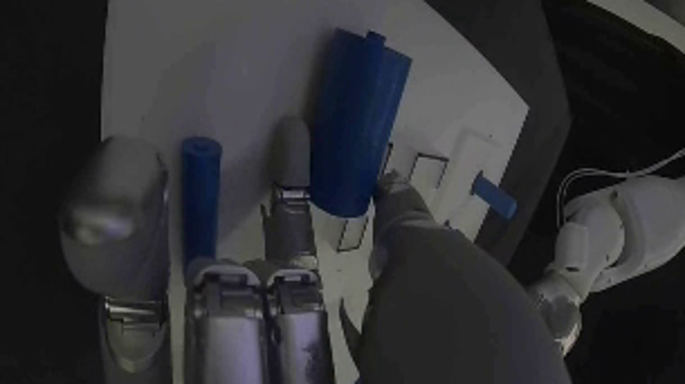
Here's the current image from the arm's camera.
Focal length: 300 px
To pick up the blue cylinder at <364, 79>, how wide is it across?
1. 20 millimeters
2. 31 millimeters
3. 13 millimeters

2. 31 millimeters

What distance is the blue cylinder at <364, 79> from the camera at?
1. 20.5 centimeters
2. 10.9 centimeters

2. 10.9 centimeters

